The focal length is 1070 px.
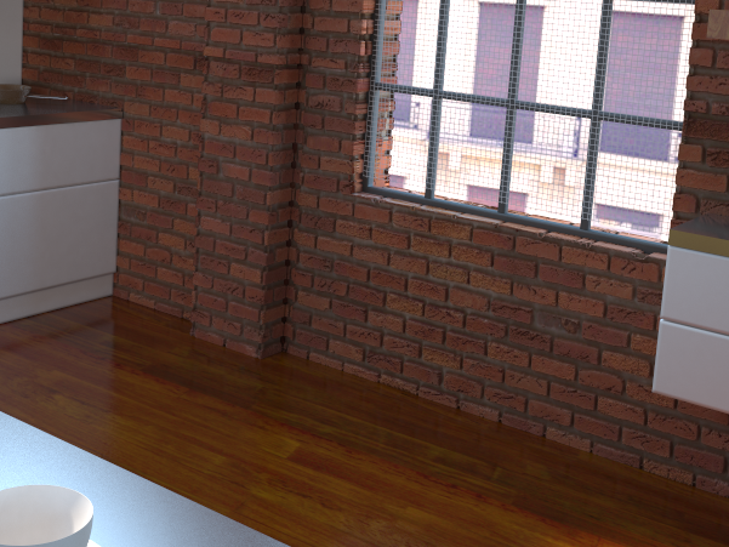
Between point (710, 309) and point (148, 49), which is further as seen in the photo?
point (148, 49)

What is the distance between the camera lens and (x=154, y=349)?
429 cm

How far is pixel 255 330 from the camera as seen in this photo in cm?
427

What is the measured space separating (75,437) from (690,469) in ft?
6.38

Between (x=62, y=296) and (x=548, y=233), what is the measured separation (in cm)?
221

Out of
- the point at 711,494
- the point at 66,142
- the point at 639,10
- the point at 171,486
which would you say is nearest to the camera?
the point at 171,486

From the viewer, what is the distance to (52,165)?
4445 mm

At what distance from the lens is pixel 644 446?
3.54 m

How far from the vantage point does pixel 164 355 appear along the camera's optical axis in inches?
166

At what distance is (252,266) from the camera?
4.22 m

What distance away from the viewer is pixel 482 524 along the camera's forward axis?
314cm

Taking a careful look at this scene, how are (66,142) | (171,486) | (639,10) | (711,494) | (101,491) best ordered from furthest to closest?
(639,10) → (66,142) → (711,494) → (171,486) → (101,491)

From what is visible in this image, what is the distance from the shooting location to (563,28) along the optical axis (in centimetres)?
698

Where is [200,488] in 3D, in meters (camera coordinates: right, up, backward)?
(-0.48, -0.62, -3.22)

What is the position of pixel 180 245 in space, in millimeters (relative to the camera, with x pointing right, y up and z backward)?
(-797, 122, -4621)

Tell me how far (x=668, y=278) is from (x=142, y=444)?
170 centimetres

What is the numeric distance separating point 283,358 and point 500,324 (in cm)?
97

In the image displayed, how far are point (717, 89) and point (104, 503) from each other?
2.51 meters

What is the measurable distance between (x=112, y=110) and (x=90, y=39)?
1.28 ft

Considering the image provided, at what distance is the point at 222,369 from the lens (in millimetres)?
4137

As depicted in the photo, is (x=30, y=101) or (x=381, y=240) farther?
(x=30, y=101)

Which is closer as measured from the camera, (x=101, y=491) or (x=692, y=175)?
(x=101, y=491)

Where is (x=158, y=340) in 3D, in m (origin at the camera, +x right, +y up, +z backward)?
(-0.84, -0.27, -4.39)
